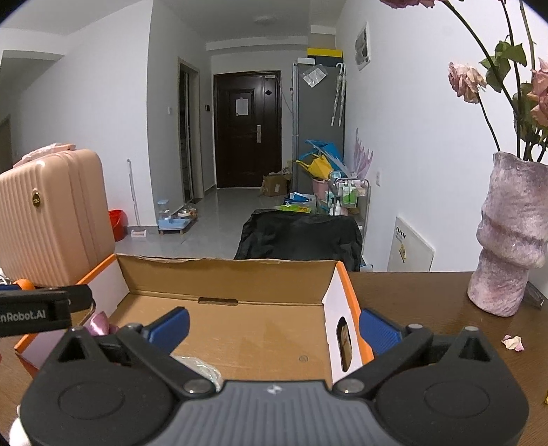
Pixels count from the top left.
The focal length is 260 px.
For the point at x=244, y=360 versus the point at x=302, y=310, closer to the camera is the point at x=244, y=360.
The camera is separated from the point at x=472, y=109 by 589 mm.
Of the point at x=429, y=301 and the point at x=342, y=148, the one nearer the lens is the point at x=429, y=301.
The straight-line distance between the point at x=354, y=323 and the point at x=472, y=109 is 813 mm.
The camera depth at the point at x=305, y=172 is 2747 mm.
Looking through the camera, the point at x=354, y=323 is about 217 mm away.
The direct distance between the point at x=244, y=360 and the point at x=305, y=172 works out to 2610 mm.
